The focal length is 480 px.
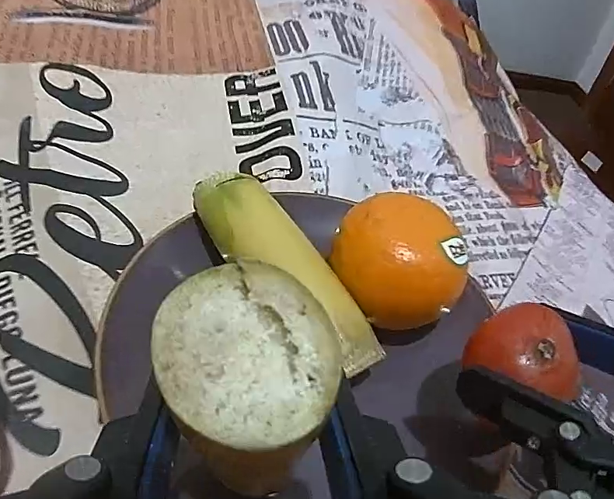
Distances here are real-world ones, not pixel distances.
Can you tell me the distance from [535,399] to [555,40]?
6.778ft

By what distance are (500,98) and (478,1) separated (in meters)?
1.297

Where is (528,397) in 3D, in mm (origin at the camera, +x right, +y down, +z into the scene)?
(72, 47, 137)

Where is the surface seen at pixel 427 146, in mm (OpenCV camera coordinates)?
(91, -77, 348)

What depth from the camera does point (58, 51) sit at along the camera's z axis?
0.310 metres

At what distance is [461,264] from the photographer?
0.688ft

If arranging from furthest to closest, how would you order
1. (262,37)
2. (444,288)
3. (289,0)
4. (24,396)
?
(289,0)
(262,37)
(444,288)
(24,396)

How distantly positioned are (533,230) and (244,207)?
0.218 m

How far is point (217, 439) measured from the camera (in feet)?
0.266

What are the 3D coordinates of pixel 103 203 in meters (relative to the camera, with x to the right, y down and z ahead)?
(-0.115, -0.027, 0.255)

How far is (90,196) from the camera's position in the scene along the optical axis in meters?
0.255

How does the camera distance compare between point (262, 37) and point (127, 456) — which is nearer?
point (127, 456)

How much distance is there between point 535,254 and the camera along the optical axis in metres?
0.304

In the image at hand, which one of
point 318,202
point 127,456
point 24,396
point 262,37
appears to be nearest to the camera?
point 127,456

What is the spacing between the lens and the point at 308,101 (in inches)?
13.06

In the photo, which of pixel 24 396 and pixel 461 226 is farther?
pixel 461 226

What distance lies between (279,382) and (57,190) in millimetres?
221

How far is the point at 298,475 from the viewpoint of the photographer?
0.590ft

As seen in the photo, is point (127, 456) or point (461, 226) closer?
point (127, 456)

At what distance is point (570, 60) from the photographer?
181.8 cm

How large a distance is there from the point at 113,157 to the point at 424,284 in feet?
0.664

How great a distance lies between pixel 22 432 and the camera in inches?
6.29

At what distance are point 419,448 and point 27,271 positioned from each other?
205 mm
